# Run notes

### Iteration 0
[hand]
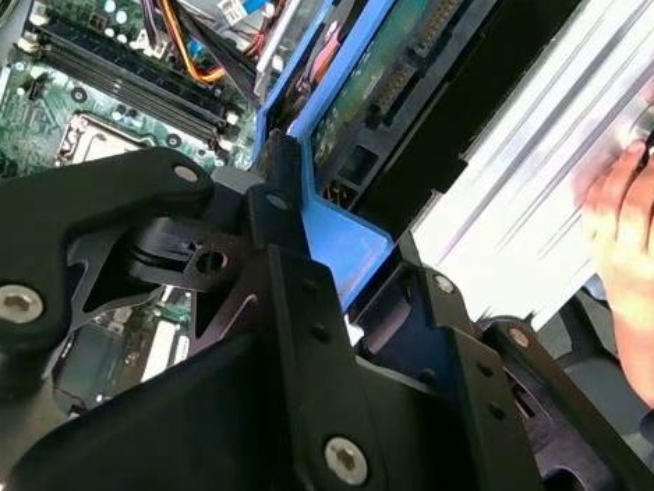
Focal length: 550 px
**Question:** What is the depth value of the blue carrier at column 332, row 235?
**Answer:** I'd say 12.8cm.

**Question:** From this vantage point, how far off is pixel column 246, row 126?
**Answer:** Its depth is about 41.0cm.

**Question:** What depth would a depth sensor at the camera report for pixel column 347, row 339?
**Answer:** That's 8.4cm.


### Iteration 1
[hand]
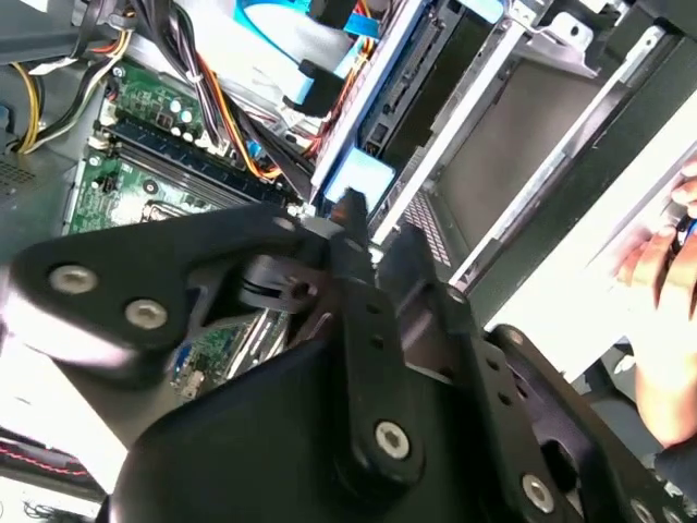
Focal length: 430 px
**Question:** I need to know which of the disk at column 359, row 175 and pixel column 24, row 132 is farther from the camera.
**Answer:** Pixel column 24, row 132.

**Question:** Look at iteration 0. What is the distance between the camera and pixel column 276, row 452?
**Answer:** Depth: 6.5cm.

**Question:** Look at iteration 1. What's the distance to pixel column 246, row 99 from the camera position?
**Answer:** About 31.9cm.

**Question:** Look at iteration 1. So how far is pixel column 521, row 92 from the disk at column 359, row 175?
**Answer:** Roughly 15.1cm in a straight line.

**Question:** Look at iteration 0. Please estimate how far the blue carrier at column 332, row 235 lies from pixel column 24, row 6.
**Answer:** About 35.1cm apart.

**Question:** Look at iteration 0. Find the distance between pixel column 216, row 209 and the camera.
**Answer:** Its depth is about 10.8cm.

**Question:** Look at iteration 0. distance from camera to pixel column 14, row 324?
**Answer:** Maybe 6.2cm.

